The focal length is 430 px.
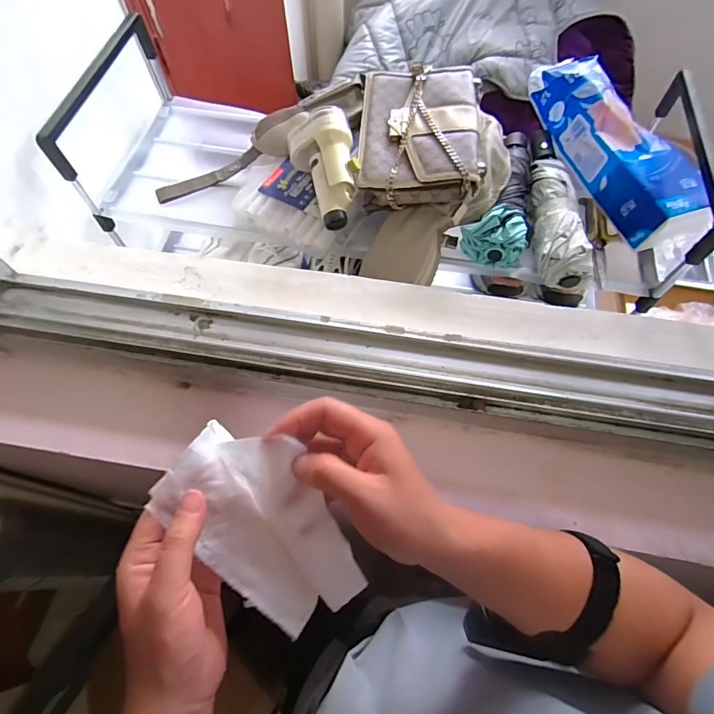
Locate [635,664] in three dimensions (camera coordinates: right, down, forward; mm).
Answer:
(184, 203, 284)

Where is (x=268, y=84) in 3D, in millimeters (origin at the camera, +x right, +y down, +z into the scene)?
(-253, -779, 1222)

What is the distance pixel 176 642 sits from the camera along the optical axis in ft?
0.78

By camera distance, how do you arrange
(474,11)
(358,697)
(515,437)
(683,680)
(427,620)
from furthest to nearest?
(474,11), (515,437), (427,620), (358,697), (683,680)

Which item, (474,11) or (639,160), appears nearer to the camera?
(639,160)

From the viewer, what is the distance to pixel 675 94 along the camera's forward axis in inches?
23.18

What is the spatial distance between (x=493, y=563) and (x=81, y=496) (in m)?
0.87

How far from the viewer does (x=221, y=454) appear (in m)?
0.30

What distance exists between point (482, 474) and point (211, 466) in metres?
0.27

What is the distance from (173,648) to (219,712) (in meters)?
0.79

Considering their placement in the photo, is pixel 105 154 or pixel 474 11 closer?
pixel 105 154

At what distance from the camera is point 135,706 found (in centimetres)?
23.8

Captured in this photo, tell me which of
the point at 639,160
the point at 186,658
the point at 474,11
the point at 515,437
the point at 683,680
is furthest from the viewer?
the point at 474,11

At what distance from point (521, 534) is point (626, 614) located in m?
0.09

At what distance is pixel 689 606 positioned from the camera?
0.30m

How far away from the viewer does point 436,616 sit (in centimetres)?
39.4

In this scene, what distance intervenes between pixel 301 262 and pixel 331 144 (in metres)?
0.24

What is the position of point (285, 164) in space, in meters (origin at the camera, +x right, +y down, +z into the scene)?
(-0.107, -0.286, 0.635)

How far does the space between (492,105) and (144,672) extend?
1.66m

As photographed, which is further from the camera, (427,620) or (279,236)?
(279,236)

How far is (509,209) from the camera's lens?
22.58 inches

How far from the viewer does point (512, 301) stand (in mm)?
536

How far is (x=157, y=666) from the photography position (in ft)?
0.78
